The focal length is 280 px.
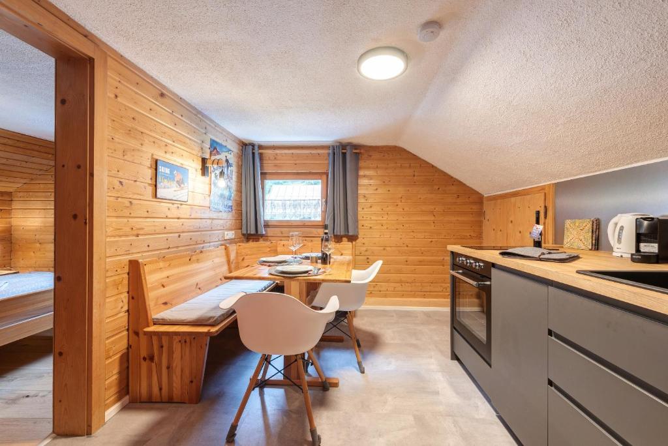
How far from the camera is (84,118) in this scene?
61.2 inches

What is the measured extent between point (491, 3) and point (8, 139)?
4.55 metres

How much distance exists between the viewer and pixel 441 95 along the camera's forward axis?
227 centimetres

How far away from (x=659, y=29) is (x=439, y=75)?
1129mm

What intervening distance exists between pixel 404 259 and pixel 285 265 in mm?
2313

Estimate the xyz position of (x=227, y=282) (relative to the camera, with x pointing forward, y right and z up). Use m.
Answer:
(2.96, -1.14, -0.63)

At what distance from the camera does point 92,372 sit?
1.56 metres

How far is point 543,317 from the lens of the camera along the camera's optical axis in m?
1.21

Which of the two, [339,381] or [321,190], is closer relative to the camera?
[339,381]

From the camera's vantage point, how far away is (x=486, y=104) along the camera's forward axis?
78.7 inches

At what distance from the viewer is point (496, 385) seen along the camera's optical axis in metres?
1.59

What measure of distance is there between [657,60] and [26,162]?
532cm

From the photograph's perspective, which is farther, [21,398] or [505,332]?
[21,398]

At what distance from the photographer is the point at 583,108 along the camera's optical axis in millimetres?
1540

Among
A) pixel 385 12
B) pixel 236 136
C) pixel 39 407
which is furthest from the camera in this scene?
pixel 236 136

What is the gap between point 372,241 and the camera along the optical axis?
12.9 feet

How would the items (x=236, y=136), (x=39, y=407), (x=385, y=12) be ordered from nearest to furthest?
(x=385, y=12) < (x=39, y=407) < (x=236, y=136)

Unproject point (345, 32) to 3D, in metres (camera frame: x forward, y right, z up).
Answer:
(1.57, 0.06, 1.08)

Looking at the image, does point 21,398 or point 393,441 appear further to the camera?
point 21,398

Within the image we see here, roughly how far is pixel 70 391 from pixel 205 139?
2238mm

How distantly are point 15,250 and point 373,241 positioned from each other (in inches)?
176

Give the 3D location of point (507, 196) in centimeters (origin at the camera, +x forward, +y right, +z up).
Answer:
(315, 197, 30)

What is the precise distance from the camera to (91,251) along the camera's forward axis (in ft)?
5.10
